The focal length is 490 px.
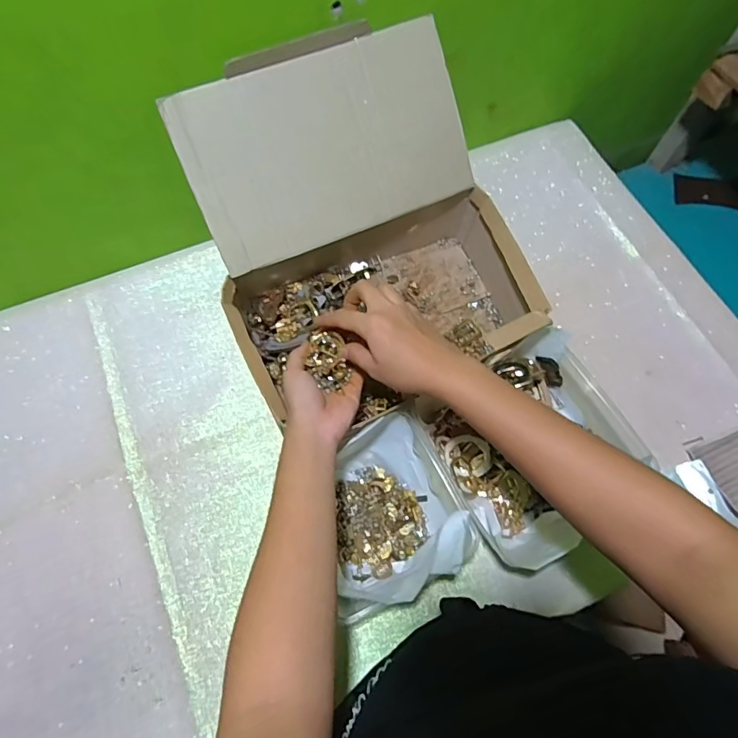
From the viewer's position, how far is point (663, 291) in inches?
25.76

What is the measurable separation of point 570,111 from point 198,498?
0.80 metres

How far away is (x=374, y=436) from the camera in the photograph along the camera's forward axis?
1.770 feet

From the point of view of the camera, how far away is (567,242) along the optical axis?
69.2cm

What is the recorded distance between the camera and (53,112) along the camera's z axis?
46.2cm

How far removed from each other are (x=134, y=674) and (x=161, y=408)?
0.908 feet

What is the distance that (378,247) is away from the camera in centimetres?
63.4

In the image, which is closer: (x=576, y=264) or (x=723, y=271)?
(x=576, y=264)

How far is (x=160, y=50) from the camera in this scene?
1.519 feet

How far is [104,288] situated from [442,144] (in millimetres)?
485

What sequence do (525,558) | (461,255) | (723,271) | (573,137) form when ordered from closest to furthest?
(525,558) < (461,255) < (573,137) < (723,271)

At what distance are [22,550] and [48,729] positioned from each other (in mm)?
178

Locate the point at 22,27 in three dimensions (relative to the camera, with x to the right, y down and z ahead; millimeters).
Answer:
(-302, -297, 405)

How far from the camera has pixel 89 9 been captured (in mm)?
419

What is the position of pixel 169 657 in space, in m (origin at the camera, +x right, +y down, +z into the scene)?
(-0.203, 0.293, 0.499)

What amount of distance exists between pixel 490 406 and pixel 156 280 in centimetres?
51.2

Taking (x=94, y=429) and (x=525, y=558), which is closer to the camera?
(x=525, y=558)

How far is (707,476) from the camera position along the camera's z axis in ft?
1.84

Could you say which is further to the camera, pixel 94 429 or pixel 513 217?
pixel 513 217

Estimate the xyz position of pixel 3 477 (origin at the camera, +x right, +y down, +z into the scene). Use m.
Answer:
(-0.435, 0.128, 0.571)

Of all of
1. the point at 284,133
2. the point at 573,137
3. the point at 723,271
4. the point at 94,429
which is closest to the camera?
the point at 284,133

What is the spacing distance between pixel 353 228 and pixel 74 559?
48.7 cm

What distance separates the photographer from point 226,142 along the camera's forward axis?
514 millimetres
